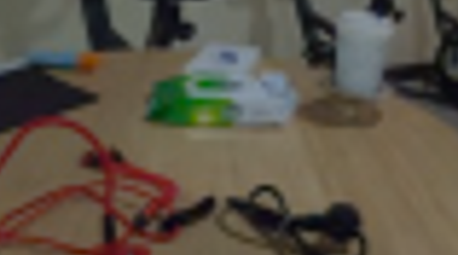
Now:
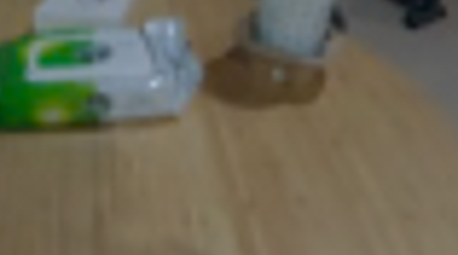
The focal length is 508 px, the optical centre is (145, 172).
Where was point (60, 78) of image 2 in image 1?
[210, 96]
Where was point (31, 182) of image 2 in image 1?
[191, 147]
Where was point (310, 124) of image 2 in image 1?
[368, 137]
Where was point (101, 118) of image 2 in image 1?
[234, 121]
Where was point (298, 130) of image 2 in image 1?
[360, 138]
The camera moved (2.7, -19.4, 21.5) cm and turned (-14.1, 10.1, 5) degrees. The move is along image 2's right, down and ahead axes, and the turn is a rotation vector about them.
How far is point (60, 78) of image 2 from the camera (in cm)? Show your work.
Same point in image 1: (210, 96)
Lens distortion: small
With the camera's turn undone = (210, 96) rotated by (14.1, -10.1, -5) degrees = (108, -41)
Shift in y = -41 - 78 = -119 px
Pixels from centre = -41 - 172 = -213 px
Depth = (focal length * move down - pixels from centre * move ahead) / shift = (508 * (-19.4) - (-213) * 21.5) / (-119) = (-9855.2 - (-4579.5)) / (-119) = -5275.7 / (-119) = 44.3 cm
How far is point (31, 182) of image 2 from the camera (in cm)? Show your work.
Same point in image 1: (191, 147)
Lens distortion: small
With the camera's turn undone = (191, 147) rotated by (14.1, -10.1, -5) degrees = (93, 17)
Shift in y = 17 - 182 = -165 px
Pixels from centre = 17 - 172 = -155 px
Depth = (focal length * move down - pixels from centre * move ahead) / shift = (508 * (-19.4) - (-155) * 21.5) / (-165) = (-9855.2 - (-3332.5)) / (-165) = -6522.7 / (-165) = 39.5 cm
